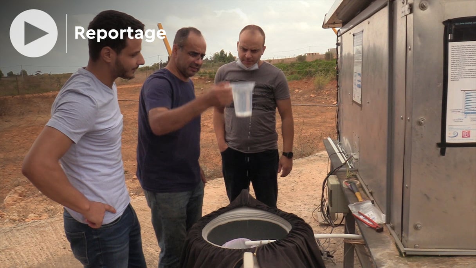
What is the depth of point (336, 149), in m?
3.468
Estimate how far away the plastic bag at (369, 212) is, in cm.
209.4
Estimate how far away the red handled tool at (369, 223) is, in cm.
191.1
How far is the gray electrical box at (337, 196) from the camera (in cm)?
281.8
